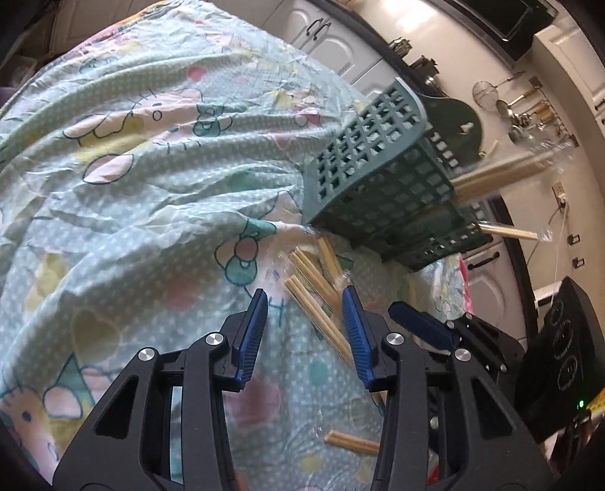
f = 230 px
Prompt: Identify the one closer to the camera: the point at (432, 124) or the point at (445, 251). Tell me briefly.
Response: Closer: the point at (432, 124)

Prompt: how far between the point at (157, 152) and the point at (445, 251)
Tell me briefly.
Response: Straight line: 283 mm.

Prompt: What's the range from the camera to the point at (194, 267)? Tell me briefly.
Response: Approximately 114 mm.

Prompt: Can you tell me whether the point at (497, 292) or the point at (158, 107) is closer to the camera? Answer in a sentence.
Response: The closer one is the point at (158, 107).

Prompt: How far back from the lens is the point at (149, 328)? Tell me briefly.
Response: Depth: 88 mm.

